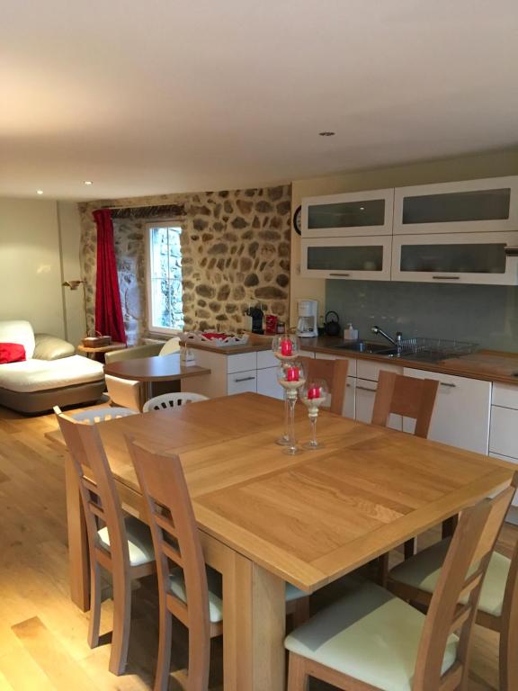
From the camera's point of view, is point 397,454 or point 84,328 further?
point 84,328

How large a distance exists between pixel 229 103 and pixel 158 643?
228 cm

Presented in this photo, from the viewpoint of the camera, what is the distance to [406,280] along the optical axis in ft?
13.4

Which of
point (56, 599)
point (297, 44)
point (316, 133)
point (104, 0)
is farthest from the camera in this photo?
point (316, 133)

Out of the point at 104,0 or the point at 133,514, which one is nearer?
the point at 104,0

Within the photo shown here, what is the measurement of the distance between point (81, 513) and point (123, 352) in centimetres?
355

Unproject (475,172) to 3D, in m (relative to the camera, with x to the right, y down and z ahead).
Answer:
(1.47, -1.18, 3.94)

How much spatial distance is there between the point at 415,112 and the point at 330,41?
1.01 m

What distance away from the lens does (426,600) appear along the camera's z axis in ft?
6.27

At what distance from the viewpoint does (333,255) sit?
4637mm

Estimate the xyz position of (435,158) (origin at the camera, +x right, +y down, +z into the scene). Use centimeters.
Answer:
(122, -129, 399)

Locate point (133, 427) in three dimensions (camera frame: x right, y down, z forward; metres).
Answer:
(-0.56, 0.37, 2.59)

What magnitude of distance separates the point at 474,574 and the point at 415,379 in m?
1.22

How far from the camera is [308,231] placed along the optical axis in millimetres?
4719

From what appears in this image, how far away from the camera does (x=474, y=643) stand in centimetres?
237

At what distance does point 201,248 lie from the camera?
6.23 meters

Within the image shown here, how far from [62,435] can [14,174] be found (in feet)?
10.9

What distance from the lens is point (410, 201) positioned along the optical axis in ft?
13.2

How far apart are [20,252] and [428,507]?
262 inches

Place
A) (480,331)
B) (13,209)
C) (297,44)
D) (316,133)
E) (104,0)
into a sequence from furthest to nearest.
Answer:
1. (13,209)
2. (480,331)
3. (316,133)
4. (297,44)
5. (104,0)

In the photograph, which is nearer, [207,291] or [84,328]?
[207,291]

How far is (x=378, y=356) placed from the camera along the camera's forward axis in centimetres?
402

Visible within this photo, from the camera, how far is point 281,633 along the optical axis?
1.65m
